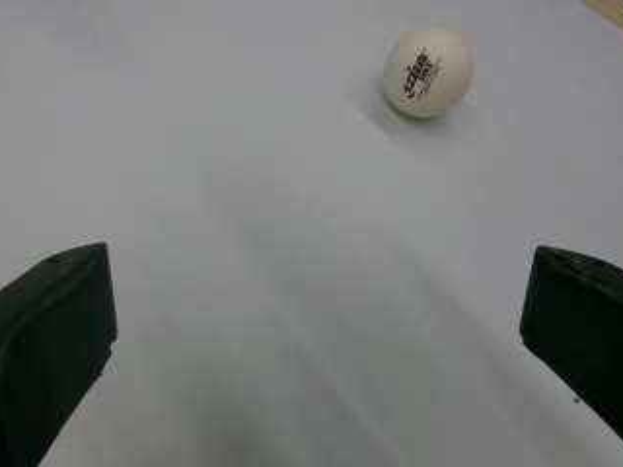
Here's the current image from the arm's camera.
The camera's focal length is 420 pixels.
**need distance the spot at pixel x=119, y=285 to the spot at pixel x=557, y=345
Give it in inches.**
It comes to 5.0 inches.

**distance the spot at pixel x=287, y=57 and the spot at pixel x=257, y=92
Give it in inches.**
Roughly 1.2 inches.

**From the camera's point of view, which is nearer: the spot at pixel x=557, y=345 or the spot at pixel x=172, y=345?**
The spot at pixel x=557, y=345 is closer.

